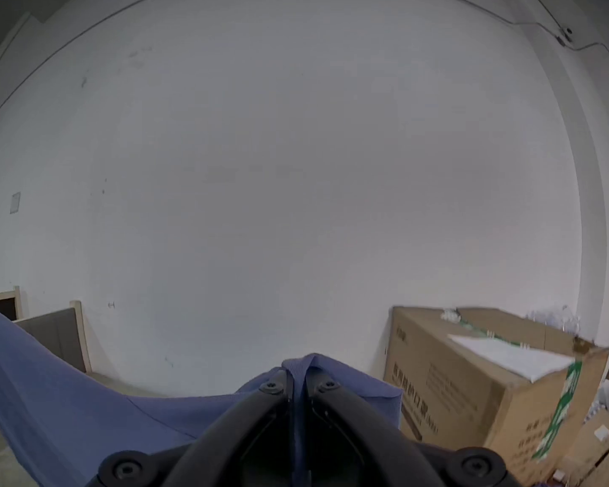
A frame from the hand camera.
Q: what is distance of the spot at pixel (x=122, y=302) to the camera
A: ~88 cm
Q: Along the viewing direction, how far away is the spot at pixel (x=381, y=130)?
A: ~87 cm
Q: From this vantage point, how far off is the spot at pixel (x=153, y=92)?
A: ~92 cm
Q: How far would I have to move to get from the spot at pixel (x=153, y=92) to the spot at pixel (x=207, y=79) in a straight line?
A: ~31 cm
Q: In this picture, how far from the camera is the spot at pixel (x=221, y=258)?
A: ~88 cm
